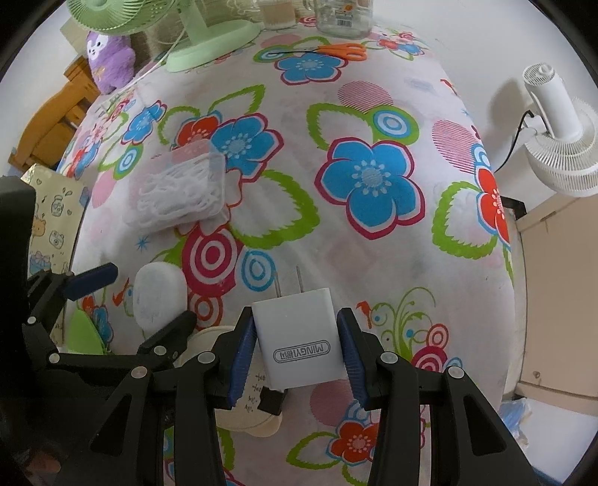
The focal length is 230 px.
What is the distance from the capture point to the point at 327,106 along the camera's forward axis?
0.581 ft

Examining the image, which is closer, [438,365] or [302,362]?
[302,362]

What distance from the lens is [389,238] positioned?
0.14 meters

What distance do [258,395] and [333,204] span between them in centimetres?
13.4

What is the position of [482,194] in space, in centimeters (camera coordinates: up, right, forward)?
(5.2, 15.5, 14.1)

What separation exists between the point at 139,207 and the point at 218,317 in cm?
11.4

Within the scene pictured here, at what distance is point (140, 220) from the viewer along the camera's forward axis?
0.510ft

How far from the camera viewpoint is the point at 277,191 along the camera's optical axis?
6.33 inches

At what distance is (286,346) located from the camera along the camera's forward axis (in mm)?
101

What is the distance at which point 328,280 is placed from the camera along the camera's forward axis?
142 millimetres

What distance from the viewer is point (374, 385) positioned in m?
0.07

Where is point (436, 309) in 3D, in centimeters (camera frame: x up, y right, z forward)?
(-3.5, 9.1, 12.8)

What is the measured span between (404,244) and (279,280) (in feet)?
0.28

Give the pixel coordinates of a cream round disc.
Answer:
[239,408]

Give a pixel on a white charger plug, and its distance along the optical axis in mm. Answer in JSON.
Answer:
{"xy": [299, 336], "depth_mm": 102}

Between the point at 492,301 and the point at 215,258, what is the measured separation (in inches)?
8.17

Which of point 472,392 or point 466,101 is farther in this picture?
point 466,101

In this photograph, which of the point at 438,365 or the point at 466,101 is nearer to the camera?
the point at 438,365

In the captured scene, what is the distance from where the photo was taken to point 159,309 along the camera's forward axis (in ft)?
0.44
